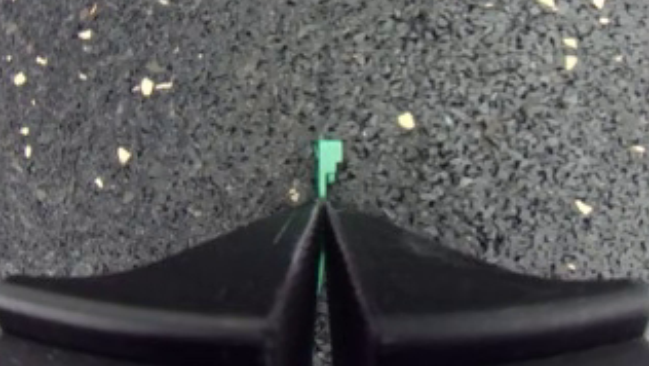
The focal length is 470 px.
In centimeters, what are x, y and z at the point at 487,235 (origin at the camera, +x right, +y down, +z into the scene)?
(4.2, 1.5, 11.6)

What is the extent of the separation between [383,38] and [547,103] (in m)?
0.049

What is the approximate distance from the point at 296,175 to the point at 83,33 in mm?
88

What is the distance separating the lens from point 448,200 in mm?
118

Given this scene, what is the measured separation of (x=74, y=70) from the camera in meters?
0.136

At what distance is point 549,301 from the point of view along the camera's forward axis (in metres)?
0.042

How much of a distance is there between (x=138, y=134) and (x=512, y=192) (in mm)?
107

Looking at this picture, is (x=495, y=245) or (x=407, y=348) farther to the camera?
(x=495, y=245)

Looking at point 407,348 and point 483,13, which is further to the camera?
point 483,13

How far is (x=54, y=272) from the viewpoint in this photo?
0.134 m

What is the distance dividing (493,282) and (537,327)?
13 mm

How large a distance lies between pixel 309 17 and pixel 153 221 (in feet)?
0.243

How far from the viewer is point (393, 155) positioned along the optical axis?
0.121 metres

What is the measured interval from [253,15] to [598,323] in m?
0.118

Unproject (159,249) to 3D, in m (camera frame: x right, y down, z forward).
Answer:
(-0.047, 0.021, 0.129)

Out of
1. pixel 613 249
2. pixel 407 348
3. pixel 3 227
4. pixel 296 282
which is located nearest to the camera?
pixel 407 348

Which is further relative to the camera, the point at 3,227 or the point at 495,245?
the point at 3,227

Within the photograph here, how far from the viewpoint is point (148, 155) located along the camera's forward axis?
13.1cm

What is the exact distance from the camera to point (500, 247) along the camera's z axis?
116 mm

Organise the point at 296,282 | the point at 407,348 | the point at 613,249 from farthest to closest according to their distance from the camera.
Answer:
the point at 613,249 > the point at 296,282 > the point at 407,348

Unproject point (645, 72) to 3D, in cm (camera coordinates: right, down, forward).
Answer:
(9.4, -2.7, 11.0)

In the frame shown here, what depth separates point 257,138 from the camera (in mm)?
126

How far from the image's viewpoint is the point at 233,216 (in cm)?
12.6
